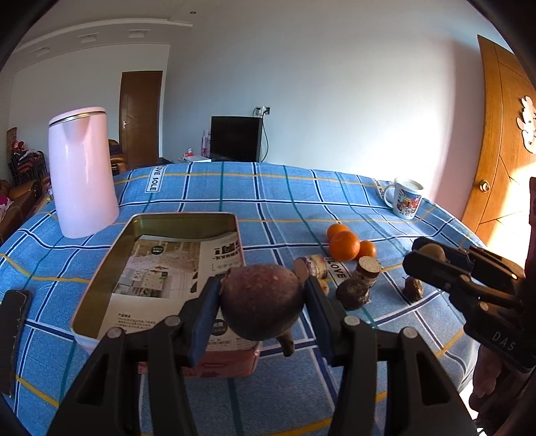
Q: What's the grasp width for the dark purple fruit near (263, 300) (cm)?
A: 4.4 centimeters, roughly.
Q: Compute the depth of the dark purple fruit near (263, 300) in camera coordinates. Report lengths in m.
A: It's 0.097 meters away.
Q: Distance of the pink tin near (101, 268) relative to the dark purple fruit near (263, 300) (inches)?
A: roughly 6.6 inches
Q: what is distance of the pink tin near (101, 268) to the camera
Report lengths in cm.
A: It's 15.2 centimeters away.
